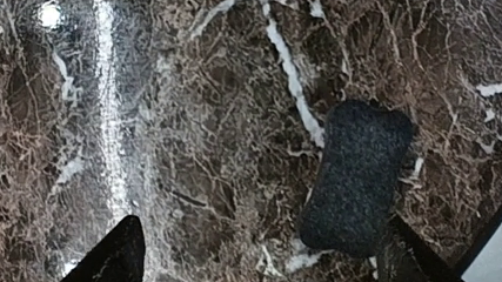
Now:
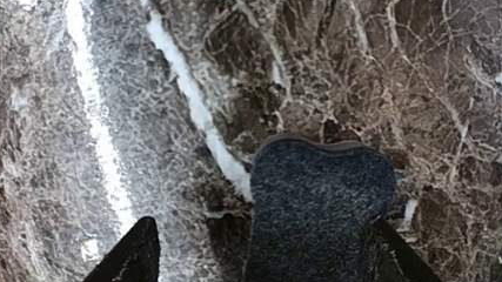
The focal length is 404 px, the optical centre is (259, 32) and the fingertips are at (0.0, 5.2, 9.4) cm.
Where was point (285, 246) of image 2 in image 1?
[346, 164]
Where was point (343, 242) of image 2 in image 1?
[381, 166]
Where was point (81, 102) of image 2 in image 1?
[213, 71]
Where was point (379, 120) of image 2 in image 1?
[402, 102]
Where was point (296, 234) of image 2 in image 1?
[354, 156]
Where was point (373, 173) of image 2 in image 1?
[400, 123]
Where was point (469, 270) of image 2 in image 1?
[456, 218]
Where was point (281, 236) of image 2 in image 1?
[344, 157]
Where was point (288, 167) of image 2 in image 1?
[353, 113]
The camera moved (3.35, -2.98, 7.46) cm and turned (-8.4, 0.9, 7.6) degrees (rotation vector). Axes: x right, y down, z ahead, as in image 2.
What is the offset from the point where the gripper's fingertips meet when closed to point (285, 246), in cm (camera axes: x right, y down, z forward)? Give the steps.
Same point in image 1: (346, 164)
Lens distortion: large, but it has little effect on this depth
With the camera's turn undone = (346, 164) rotated by (8.4, -0.9, -7.6) degrees = (349, 89)
Disparity in y = 89 − 246 = -157 px
Pixels from centre = 89 − 32 = 57 px
Depth = (focal length × move down − pixels from centre × move ahead) / disparity = (404 × (-2.98) − 57 × 7.46) / (-157) = (-1203.92 − 425.22) / (-157) = -1629.14 / (-157) = 10.4 cm
Right of the camera ≈ 0.7 cm
Down from the camera ≈ 6.1 cm
From the fingertips = (right, down, depth) − fingertips = (0.7, 6.1, 10.4) − (0.0, 5.2, 9.4) = (0.7, 0.9, 1.0) cm
Between the fingers? maybe
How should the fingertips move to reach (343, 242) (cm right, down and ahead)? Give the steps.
Same point in image 1: (381, 166)
Lens distortion: large, but it has little effect on this depth
With the camera's turn undone = (381, 166) rotated by (8.4, -0.9, -7.6) degrees = (382, 87)
Disparity in y = 87 − 242 = -155 px
Pixels from centre = 87 − 32 = 55 px
Depth = (focal length × move down − pixels from centre × move ahead) / disparity = (404 × (-2.98) − 55 × 7.46) / (-155) = (-1203.92 − 410.3) / (-155) = -1614.22 / (-155) = 10.4 cm
Right of the camera ≈ 2.4 cm
Down from the camera ≈ 6.1 cm
From the fingertips = (right, down, depth) − fingertips = (2.4, 6.1, 10.4) − (0.0, 5.2, 9.4) = (2.4, 0.9, 1.0) cm
Between the fingers? maybe
